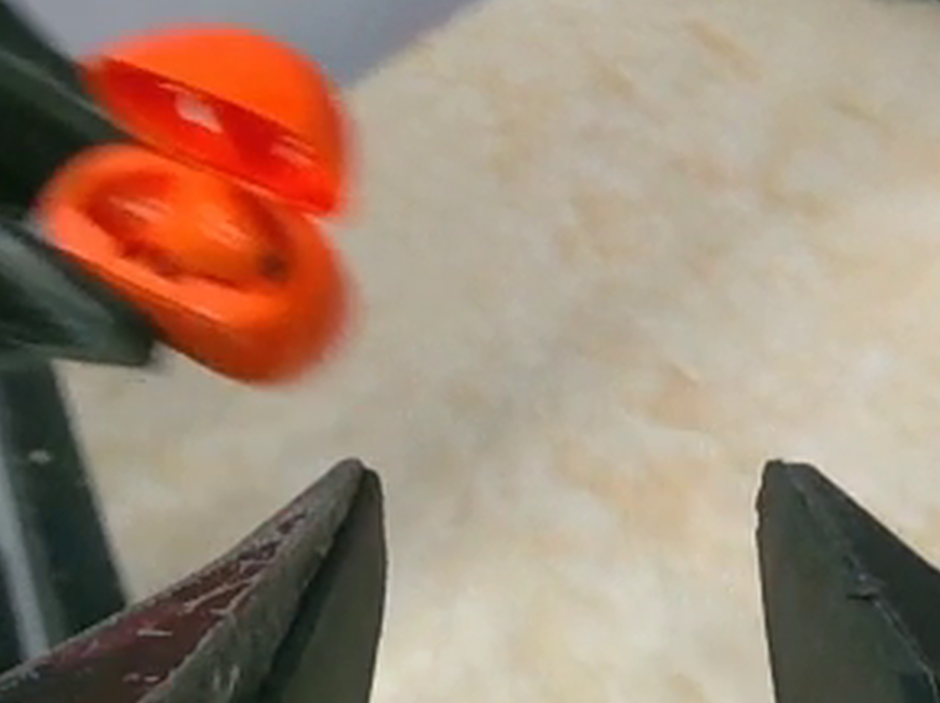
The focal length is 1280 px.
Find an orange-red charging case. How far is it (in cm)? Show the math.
Position in the image: (199, 218)
Edge pixels: (192, 27), (192, 357)
Span in pixels = 357 − 27 = 330 px
True span ≈ 4.7 cm
Depth = focal length × true span ÷ span in pixels = 1280 × 4.7 ÷ 330 = 18.2 cm
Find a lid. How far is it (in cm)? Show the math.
Position in the image: (228, 98)
Edge pixels: (109, 49), (347, 150)
Span in pixels = √((347 − 109)² + (150 − 49)²) = 259 px
True span ≈ 3.8 cm
Depth = focal length × true span ÷ span in pixels = 1280 × 3.8 ÷ 259 = 18.8 cm
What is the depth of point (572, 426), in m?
0.531
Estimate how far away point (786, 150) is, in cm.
58.8
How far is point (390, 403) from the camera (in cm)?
57.3
